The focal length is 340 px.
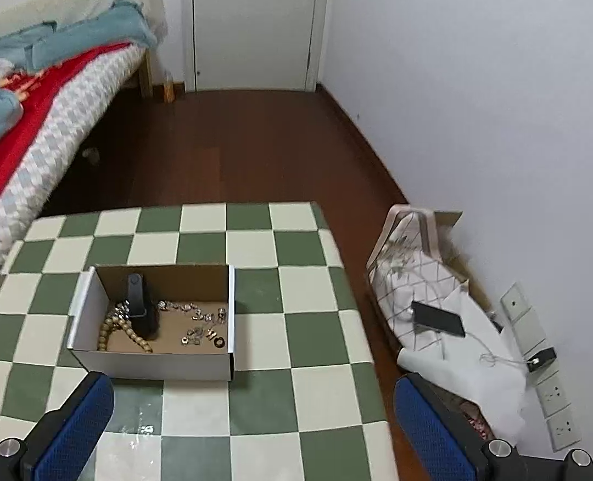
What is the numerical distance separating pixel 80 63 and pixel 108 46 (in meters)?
0.29

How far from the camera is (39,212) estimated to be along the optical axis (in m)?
0.59

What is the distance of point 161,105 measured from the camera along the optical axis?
76.75 inches

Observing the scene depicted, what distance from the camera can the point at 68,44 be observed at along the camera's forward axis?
130.8 cm

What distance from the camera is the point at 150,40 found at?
5.114 ft

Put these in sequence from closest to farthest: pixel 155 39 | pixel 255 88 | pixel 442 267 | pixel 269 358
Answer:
1. pixel 269 358
2. pixel 442 267
3. pixel 155 39
4. pixel 255 88

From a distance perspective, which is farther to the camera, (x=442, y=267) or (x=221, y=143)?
(x=221, y=143)

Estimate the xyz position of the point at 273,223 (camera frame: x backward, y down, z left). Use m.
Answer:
(-0.556, -0.028, 0.038)

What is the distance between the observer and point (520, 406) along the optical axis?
563 mm

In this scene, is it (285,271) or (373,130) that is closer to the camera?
(285,271)

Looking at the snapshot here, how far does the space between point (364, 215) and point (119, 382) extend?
1.15 m

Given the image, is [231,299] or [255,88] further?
[255,88]

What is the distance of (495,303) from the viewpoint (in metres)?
0.81

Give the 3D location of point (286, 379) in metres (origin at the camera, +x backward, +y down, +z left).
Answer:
(-0.366, 0.159, 0.009)

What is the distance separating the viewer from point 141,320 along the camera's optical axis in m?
0.35

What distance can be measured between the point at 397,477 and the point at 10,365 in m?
0.50

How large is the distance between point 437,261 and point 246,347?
70.4 cm

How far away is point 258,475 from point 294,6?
2.37 meters

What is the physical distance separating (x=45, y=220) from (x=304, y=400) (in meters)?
0.54

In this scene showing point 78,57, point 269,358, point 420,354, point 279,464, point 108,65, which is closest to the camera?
point 279,464

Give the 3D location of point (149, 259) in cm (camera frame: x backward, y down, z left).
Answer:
(-46.6, 2.5, 21.5)

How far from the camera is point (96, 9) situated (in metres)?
1.44

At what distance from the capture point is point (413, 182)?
1258 millimetres
